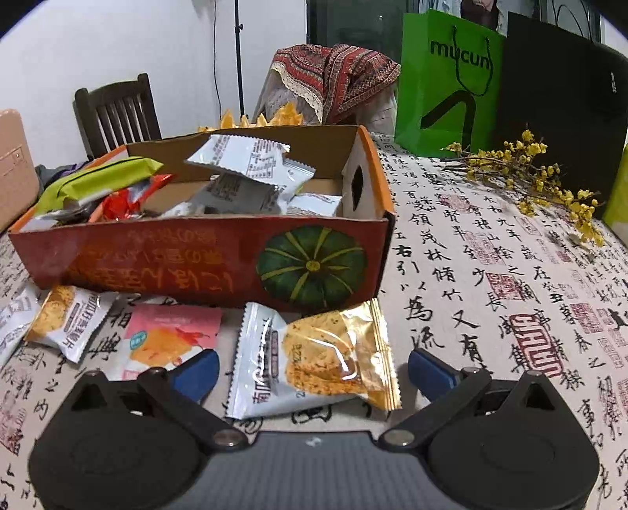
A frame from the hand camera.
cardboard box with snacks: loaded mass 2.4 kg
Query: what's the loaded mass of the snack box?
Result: The loaded snack box is listed at 2.4 kg.
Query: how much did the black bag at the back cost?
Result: can't tell from the photo
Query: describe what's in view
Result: A black gripper with blue pads faces a wrapped cracker packet on a table covered in a calligraphy-print cloth, with an open cardboard box of snacks, yellow flowers and shopping bags behind.
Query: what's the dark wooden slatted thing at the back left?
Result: a chair back
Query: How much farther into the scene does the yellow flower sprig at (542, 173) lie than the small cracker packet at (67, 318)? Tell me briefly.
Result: 18.1 centimeters.
